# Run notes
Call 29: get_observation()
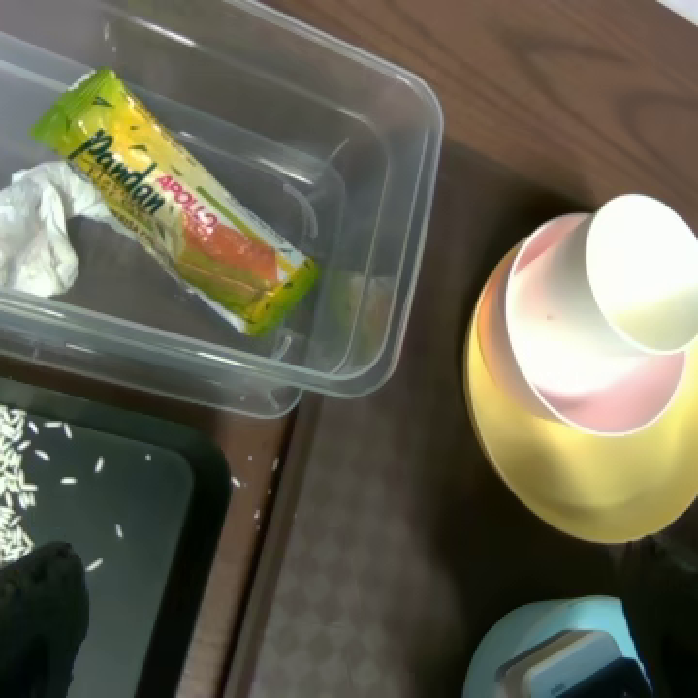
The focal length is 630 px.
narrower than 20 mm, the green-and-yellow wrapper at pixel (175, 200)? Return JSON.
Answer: {"result": false}
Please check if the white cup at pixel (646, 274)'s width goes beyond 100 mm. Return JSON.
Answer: {"result": false}
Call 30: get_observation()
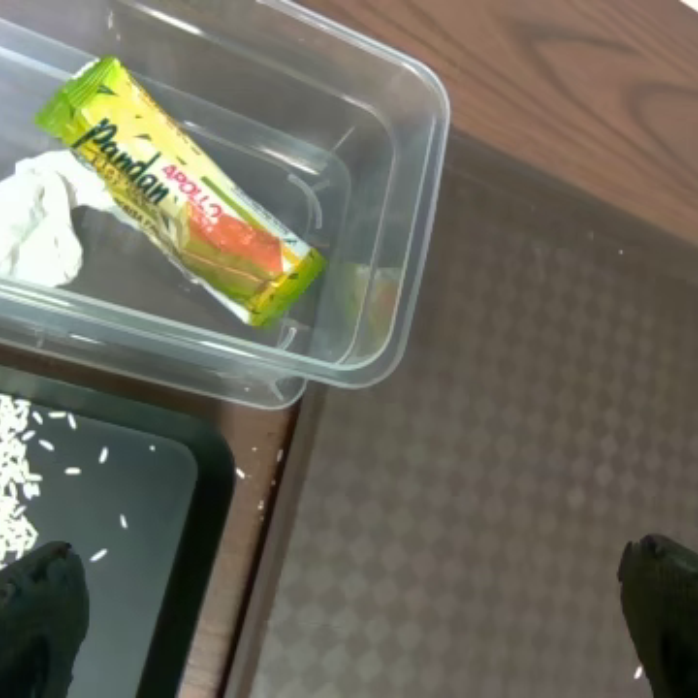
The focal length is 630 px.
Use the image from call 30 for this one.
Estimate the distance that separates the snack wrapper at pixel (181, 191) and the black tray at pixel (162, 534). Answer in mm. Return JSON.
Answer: {"result_mm": 157}
